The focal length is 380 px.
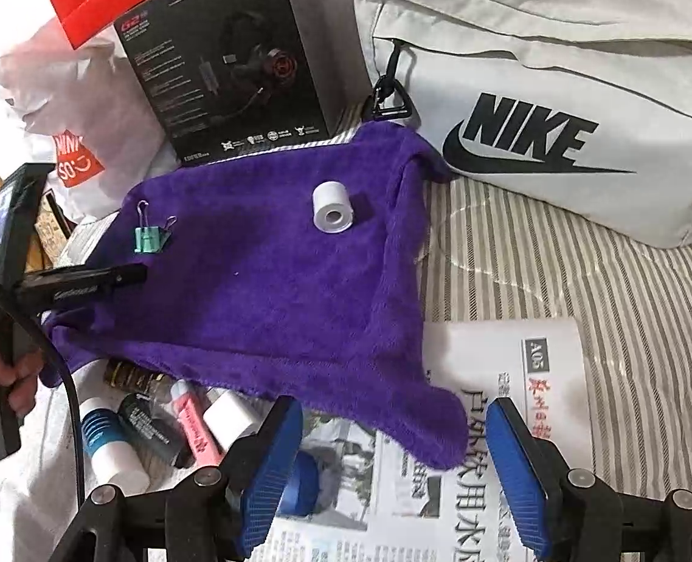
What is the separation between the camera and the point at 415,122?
275 mm

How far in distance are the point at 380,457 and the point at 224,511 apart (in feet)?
0.421

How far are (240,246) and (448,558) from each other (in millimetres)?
273

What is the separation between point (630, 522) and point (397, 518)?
0.130m

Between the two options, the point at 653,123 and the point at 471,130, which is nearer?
the point at 653,123

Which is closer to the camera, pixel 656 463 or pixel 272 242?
pixel 656 463

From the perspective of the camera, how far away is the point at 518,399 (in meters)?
0.174

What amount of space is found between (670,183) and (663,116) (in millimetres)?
45

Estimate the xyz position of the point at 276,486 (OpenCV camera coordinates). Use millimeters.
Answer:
(-20, 54, 87)

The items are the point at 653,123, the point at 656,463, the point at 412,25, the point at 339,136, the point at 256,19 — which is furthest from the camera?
the point at 339,136

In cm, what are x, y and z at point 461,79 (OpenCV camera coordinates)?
(7.5, -14.2, 22.3)

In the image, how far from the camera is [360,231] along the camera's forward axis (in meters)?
0.282

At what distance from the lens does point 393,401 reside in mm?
165

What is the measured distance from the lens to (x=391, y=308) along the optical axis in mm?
195

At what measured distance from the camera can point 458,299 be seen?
22.8 centimetres

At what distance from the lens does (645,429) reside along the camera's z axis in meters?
0.142

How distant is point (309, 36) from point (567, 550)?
0.425 m

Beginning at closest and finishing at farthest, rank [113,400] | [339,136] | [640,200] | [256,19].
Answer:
[640,200] < [113,400] < [256,19] < [339,136]

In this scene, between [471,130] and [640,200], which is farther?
[471,130]

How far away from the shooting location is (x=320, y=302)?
9.82 inches

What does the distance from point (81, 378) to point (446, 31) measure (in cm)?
42.2

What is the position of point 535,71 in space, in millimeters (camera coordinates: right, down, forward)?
(116, -139, 192)

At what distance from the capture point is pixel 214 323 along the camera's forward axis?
0.265 meters
